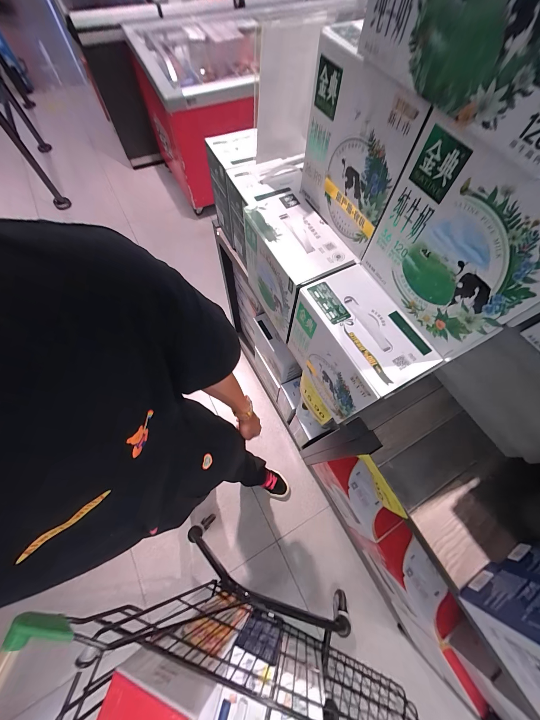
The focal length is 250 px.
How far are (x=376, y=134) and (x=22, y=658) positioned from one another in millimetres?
1989

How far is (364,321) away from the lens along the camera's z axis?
17.38 inches

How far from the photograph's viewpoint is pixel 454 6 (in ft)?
0.77

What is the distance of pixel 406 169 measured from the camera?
346mm

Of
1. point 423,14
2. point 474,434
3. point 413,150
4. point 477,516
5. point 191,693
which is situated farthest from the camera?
point 474,434

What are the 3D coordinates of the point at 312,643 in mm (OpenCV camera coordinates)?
(113, 755, 677)

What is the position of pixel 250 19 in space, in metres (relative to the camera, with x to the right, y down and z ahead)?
(-0.119, -2.035, 1.517)

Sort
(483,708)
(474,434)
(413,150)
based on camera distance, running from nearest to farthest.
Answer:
(413,150)
(474,434)
(483,708)

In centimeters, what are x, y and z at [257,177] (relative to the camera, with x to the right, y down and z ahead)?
(-2.9, -41.6, 57.9)

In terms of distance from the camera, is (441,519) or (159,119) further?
(159,119)

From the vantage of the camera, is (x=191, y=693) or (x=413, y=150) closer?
(x=413, y=150)

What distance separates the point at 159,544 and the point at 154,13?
274.2 centimetres

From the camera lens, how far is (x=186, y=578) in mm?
1049

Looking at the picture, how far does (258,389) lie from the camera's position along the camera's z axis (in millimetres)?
1437

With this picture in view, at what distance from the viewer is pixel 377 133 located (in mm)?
354

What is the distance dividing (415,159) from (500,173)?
0.12m

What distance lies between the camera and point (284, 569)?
3.627ft

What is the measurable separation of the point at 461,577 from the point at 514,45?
736mm

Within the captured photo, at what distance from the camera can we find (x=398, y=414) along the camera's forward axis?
599 mm

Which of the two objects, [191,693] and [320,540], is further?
[320,540]

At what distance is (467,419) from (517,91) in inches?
23.21

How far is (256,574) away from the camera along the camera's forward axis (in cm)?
109.5

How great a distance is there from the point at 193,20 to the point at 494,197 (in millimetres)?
2212
